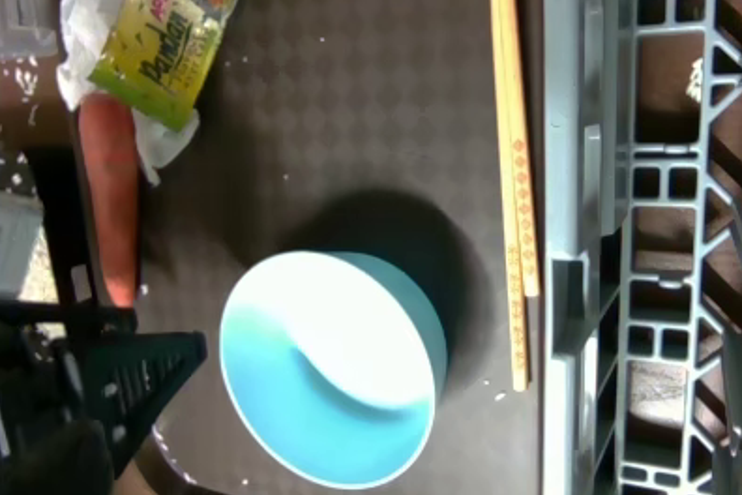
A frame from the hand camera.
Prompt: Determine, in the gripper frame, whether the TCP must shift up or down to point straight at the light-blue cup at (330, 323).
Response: down

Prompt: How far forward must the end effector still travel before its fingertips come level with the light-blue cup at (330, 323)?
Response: 20.4 cm

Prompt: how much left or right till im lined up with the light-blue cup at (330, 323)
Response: left by 5.2 cm

